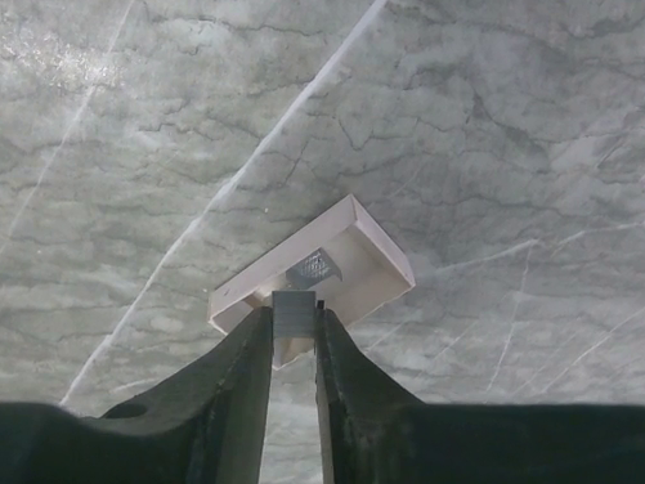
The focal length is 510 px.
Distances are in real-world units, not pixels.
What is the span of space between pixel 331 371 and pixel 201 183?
6.6cm

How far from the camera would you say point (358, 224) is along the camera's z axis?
5.26 inches

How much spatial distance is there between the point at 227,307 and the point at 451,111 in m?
0.081

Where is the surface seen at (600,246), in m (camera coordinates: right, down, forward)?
(0.087, 0.001, 0.159)

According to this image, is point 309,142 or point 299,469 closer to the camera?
point 309,142

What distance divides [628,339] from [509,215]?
0.262 feet

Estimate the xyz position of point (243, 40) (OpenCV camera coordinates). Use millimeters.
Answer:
(-18, -46, 117)

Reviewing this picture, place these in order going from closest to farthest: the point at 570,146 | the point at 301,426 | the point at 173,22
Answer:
the point at 173,22 → the point at 570,146 → the point at 301,426

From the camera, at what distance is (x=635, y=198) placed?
0.151 meters

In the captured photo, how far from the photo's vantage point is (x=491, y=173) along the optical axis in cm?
14.1

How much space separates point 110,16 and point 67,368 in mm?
116

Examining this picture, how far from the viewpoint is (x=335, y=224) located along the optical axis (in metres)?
0.137

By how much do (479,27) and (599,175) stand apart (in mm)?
58

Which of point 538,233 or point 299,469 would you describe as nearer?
point 538,233

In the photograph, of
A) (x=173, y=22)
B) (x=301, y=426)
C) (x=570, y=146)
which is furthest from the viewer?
(x=301, y=426)

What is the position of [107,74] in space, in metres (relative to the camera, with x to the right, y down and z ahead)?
(-0.050, -0.039, 0.118)

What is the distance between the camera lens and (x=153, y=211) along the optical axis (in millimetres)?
139

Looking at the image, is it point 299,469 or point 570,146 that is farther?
point 299,469

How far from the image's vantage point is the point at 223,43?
116 mm

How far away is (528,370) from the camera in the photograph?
18.9 cm

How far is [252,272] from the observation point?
148 millimetres

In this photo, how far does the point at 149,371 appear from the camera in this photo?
172 mm

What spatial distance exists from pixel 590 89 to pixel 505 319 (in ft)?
0.258
